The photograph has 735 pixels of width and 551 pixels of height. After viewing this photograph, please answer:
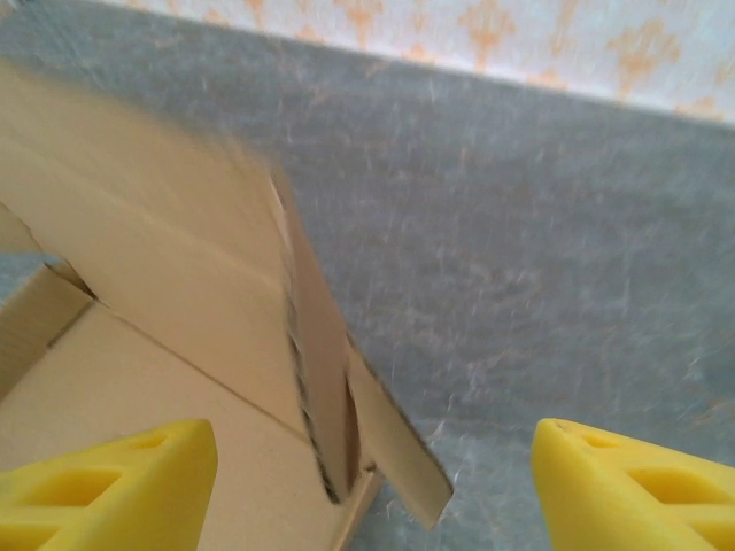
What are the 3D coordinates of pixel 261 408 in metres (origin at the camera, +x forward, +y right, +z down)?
(0.301, -0.075, 0.092)

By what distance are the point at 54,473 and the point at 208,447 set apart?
0.091ft

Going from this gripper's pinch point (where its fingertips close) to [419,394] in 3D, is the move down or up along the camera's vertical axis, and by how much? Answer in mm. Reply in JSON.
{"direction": "down", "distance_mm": 48}

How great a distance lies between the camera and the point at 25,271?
1.292 ft

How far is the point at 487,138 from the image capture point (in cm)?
41.4

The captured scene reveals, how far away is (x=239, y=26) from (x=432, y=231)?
1.282 feet

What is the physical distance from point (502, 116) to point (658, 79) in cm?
14.7

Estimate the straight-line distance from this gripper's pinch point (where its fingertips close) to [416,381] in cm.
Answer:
22.1

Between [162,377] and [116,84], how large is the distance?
0.38 m

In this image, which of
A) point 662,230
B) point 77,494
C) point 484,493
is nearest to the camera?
point 77,494

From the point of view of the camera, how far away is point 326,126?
1.457ft

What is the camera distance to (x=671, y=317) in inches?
12.29

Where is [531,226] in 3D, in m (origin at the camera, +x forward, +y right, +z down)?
(0.361, 0.128, -0.036)

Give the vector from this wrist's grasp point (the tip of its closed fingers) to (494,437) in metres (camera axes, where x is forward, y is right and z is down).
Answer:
(0.192, 0.078, 0.071)

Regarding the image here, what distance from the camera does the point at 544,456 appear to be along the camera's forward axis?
0.09m

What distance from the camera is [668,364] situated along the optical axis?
0.974ft

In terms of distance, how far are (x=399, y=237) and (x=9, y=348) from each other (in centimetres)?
30.0

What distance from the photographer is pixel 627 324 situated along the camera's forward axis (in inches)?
12.33

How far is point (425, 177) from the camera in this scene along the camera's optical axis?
0.40 metres

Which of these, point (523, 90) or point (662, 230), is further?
point (523, 90)

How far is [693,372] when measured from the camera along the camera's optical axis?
293 mm

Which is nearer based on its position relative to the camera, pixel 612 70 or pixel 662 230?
pixel 662 230

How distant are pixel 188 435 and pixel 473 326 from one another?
0.869 feet

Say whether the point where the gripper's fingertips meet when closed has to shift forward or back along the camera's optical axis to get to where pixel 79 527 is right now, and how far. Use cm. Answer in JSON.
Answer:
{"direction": "back", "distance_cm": 3.7}

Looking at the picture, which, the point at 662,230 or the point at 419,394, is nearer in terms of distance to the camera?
the point at 419,394

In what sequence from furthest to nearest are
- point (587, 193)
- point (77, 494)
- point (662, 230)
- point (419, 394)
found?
point (587, 193) > point (662, 230) > point (419, 394) > point (77, 494)

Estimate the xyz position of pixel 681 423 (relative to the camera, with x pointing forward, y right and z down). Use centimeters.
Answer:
(27.8, 19.4, 9.5)
